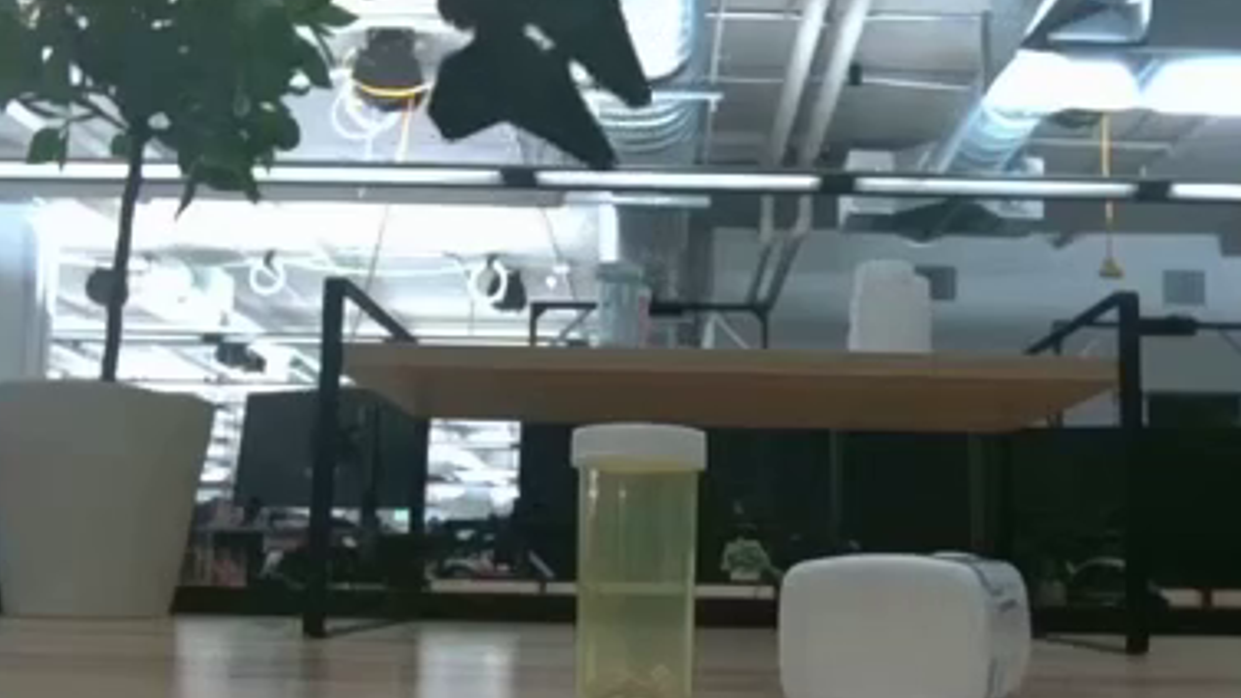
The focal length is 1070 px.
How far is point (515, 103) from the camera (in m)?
0.505
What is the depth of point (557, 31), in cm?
45.2
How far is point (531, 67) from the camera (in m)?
0.517
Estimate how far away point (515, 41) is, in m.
0.519
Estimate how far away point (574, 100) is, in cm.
51.6
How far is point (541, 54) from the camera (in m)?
0.522
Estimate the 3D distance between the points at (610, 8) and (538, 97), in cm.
6.5
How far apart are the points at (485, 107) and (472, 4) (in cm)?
4.5
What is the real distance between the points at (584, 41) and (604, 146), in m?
0.063
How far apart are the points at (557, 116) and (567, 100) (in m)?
0.012
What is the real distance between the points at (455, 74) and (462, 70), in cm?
0.4
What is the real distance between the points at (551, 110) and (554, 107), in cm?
0.3
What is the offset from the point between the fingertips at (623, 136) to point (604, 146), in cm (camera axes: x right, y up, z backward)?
-1.0, 0.2, -2.1
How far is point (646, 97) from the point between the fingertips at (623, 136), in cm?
2.6
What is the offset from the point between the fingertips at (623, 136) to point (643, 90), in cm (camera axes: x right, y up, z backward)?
0.9, 1.3, 2.2
